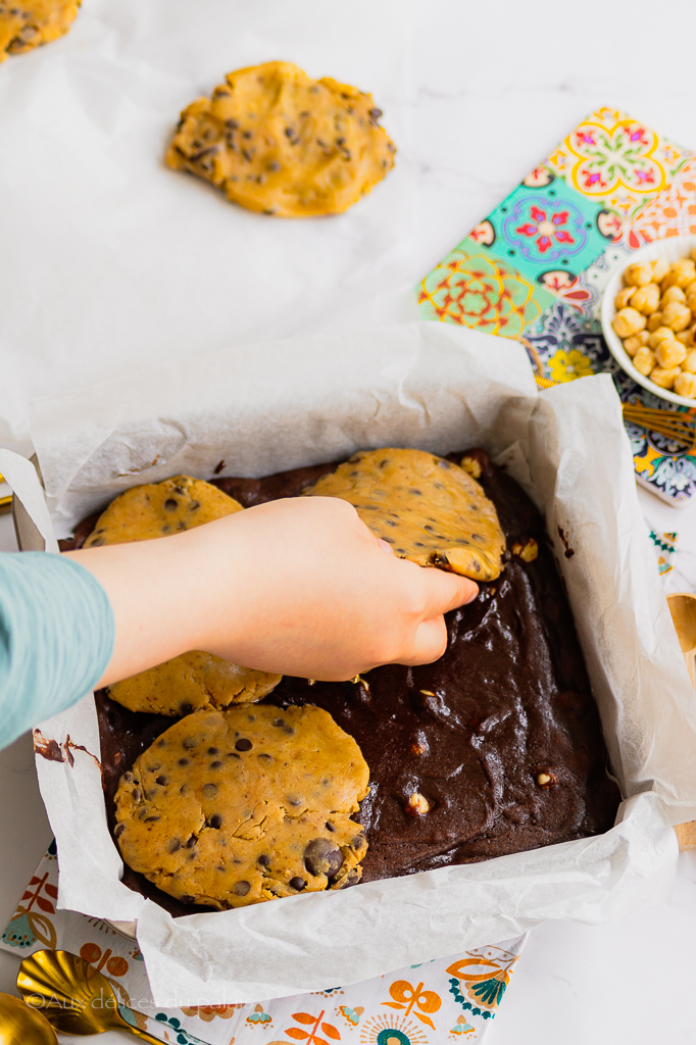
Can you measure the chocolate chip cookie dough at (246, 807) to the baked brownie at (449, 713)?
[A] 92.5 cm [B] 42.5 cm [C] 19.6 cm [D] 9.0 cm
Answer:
[D]
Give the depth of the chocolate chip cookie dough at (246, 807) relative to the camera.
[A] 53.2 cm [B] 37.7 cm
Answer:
[B]
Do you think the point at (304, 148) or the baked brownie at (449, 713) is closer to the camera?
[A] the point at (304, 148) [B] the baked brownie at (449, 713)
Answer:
[B]
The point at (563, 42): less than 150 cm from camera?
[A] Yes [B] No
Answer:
[A]
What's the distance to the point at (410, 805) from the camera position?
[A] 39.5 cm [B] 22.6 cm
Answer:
[A]
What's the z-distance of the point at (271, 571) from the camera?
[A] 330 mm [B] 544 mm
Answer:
[A]
